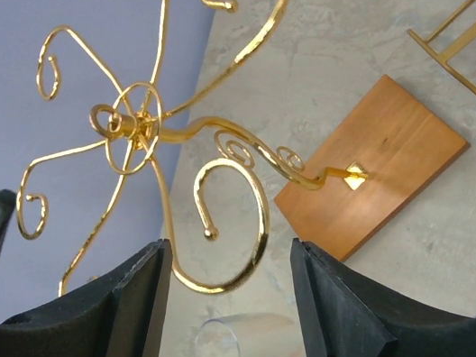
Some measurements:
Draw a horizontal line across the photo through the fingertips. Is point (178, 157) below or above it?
Above
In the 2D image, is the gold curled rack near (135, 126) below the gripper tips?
No
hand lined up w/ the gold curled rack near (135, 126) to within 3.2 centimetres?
No
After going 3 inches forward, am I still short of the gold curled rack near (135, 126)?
Yes
